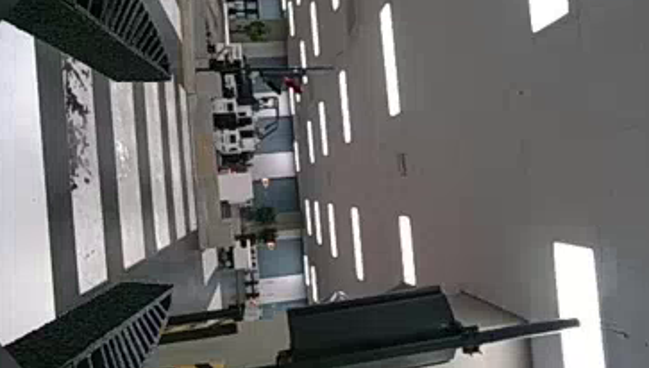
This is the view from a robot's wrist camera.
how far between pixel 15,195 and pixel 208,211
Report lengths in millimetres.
about 6610 millimetres
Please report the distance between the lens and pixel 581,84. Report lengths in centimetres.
about 191.6 centimetres
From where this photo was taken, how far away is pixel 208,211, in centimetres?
about 692.8 centimetres
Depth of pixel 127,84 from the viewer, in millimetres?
about 3401 millimetres
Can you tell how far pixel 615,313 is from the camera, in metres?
about 1.845 metres
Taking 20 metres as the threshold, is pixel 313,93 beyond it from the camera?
no
